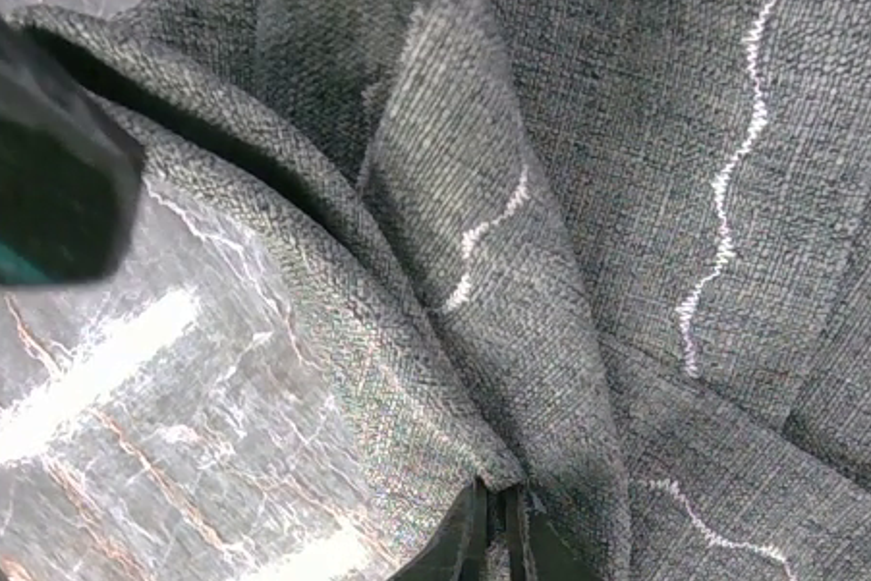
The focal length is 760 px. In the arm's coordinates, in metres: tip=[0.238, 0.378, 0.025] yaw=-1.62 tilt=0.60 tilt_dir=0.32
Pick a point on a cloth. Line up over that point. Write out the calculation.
Cloth: at (725, 240)
Spot straight below the gripper: (498, 506)
Error right in the picture ≈ 0.039 m
Error up in the picture ≈ 0.052 m
Picture right, in the arm's axes = (cos(yaw), sin(yaw)) = (cos(-1.62), sin(-1.62)) = (-0.049, -0.999)
Picture up, in the arm's axes = (-sin(yaw), cos(yaw)) = (0.999, -0.049)
Move = error right × picture right + error up × picture up = 0.039 × (-0.049, -0.999) + 0.052 × (0.999, -0.049) = (0.050, -0.042) m
Goal = tip + move = (0.238, 0.378) + (0.050, -0.042) = (0.288, 0.336) m
Distance to move = √(0.050² + (-0.042)²) = 0.065 m
Lined up to begin with (within 0.02 m)? 0.065 ≥ 0.02, so no
